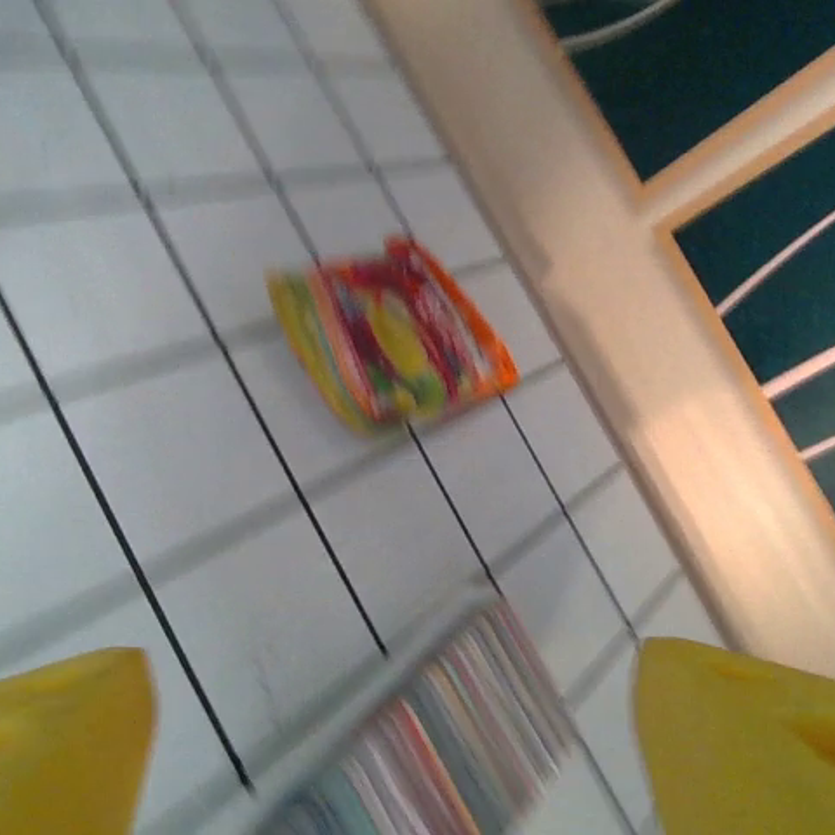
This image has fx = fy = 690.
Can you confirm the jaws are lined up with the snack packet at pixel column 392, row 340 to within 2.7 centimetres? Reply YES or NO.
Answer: NO.
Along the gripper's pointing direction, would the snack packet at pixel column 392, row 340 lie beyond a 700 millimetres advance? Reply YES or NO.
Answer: NO.
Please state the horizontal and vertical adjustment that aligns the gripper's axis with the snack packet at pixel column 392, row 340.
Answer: 0.8 centimetres right; 6.5 centimetres down.
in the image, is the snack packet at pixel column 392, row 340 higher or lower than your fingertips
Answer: Higher.
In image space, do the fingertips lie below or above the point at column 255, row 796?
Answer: Above.
